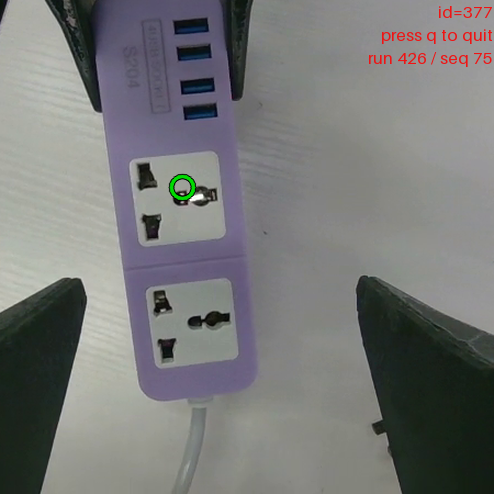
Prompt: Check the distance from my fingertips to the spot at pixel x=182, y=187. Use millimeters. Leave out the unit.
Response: 47

